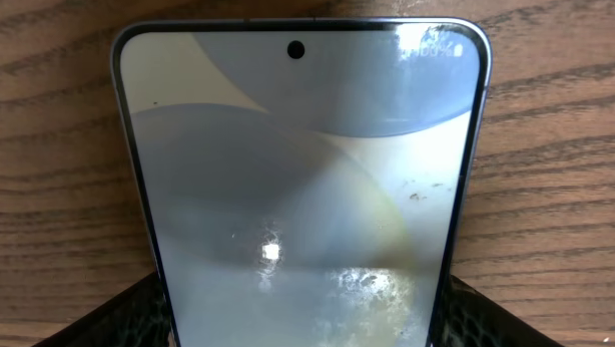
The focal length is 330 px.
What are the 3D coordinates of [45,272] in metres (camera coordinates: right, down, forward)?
(-0.079, 0.030, 0.098)

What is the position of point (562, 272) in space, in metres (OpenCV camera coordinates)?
(0.074, 0.029, 0.094)

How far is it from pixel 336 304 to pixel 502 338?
0.038 meters

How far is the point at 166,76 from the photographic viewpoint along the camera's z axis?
0.212 feet

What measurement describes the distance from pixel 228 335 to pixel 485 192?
3.18 inches

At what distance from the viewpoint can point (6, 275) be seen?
98 mm

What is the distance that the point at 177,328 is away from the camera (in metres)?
0.094

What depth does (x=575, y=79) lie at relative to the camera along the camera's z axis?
0.238 feet

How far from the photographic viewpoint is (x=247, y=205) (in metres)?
0.075

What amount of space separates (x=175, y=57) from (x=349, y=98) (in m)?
0.035

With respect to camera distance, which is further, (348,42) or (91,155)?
(91,155)

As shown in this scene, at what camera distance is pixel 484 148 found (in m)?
0.079

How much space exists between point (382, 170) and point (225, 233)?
4.0 cm

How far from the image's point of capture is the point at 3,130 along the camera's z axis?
0.263ft

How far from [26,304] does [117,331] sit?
63 mm

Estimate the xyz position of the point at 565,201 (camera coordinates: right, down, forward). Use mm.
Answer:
(68, 7, 85)

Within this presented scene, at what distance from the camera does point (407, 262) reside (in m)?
0.079

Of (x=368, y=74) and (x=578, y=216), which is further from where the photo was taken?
(x=578, y=216)

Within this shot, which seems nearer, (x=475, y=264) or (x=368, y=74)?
(x=368, y=74)

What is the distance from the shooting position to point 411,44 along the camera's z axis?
0.198ft

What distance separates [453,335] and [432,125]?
0.182 ft
